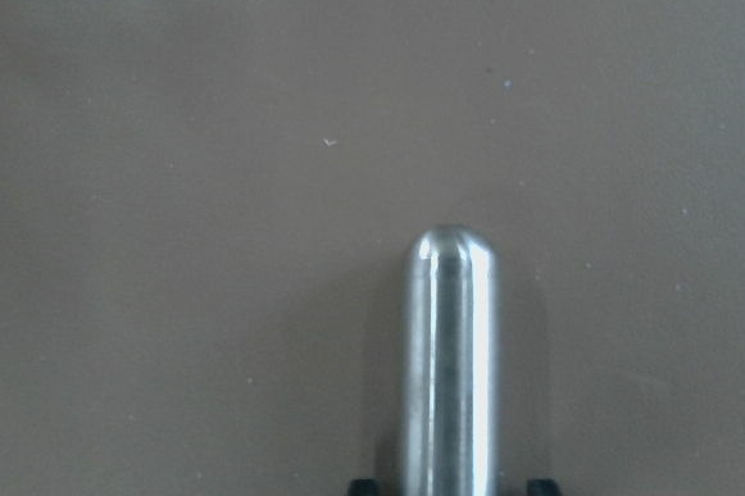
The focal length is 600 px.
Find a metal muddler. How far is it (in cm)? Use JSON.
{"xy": [452, 285], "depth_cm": 15.4}
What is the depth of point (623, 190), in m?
0.158
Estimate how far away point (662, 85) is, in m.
0.160
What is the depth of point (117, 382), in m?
0.163
